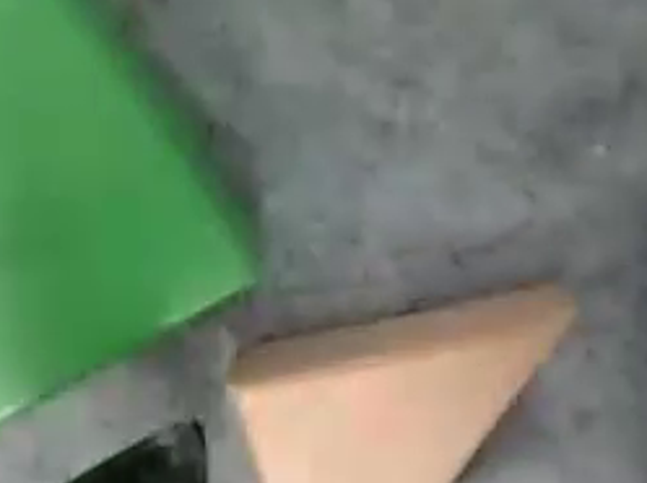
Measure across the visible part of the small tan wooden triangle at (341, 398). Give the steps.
True span ≈ 2.3 cm
Edges: (268, 343), (452, 482)
Span in pixels = √((452 − 268)² + (482 − 343)²) = 231 px
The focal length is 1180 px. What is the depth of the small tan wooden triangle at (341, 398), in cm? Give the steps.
Distance = focal length × true span ÷ span in pixels = 1180 × 2.3 ÷ 231 = 11.7 cm
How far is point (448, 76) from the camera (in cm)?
10.7
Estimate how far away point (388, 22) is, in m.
0.105
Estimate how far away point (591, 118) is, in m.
0.108
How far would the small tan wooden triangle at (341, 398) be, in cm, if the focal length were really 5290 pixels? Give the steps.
Distance = focal length × true span ÷ span in pixels = 5290 × 2.3 ÷ 231 = 52.7 cm
